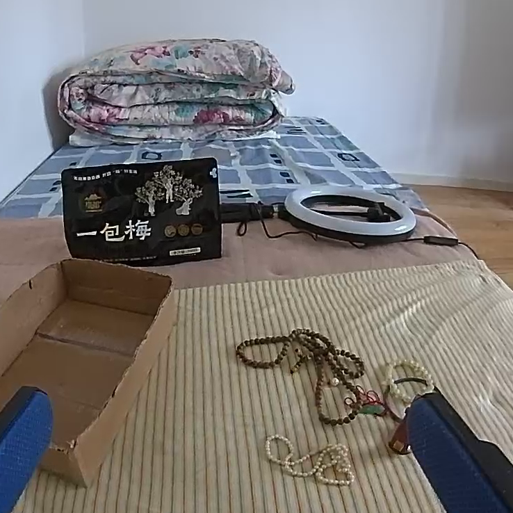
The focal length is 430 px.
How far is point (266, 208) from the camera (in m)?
0.776
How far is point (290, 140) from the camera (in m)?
1.380
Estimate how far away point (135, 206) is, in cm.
61.5
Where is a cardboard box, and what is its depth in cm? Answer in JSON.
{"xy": [80, 332], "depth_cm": 48.3}
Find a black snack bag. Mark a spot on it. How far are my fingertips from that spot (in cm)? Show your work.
Where the fingertips would meet: pixel (226, 383), depth ~ 13.1 cm
Black snack bag: pixel (142, 213), depth ~ 61.9 cm
Ahead = object depth - fingertip depth = 61.9 - 13.1 = 48.8 cm
Right of the fingertips ~ -12.4 cm
Down from the fingertips ~ -12.0 cm
Distance = sqrt(ahead**2 + right**2 + down**2) = sqrt(48.8**2 + (-12.4)**2 + (-12.0)**2) = 51.8 cm
